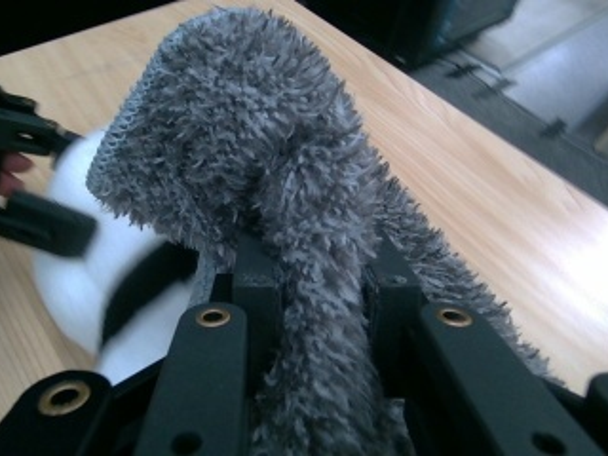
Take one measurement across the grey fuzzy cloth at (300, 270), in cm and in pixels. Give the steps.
Actual span: about 9.2 cm
Edge pixels: (151, 61), (400, 410)
Span in the image = sqrt((400 - 151)^2 + (410 - 61)^2) = 429 px
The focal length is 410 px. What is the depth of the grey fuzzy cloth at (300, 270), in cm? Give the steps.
Distance from the camera = focal length * actual span / span in the image = 410 * 9.2 / 429 = 8.8 cm
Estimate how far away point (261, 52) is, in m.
0.09
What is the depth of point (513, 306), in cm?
28.0
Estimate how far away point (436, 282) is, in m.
0.11
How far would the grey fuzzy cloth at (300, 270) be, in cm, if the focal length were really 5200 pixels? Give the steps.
Distance from the camera = focal length * actual span / span in the image = 5200 * 9.2 / 429 = 111.5 cm
